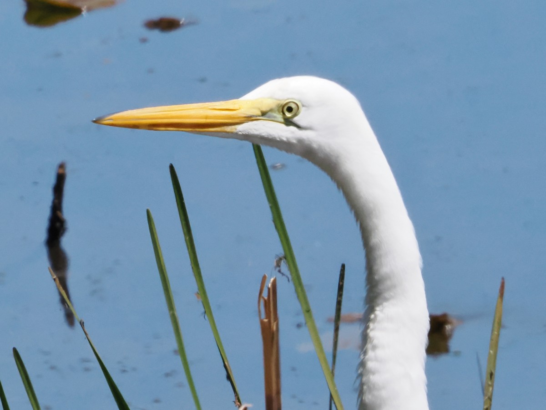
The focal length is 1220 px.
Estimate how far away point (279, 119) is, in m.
0.950
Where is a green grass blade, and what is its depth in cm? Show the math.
Position in the image: (199, 277)
Edges: (169, 166), (235, 402)
Size in pixels = √((235 - 169)² + (402 - 166)²) = 245 px
Physical size ≈ 17.5 cm
Depth = focal length × physical size / size in pixels = 1220 × 17.5 / 245 = 87.1 cm
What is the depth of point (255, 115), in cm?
96.4
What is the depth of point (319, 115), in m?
0.918
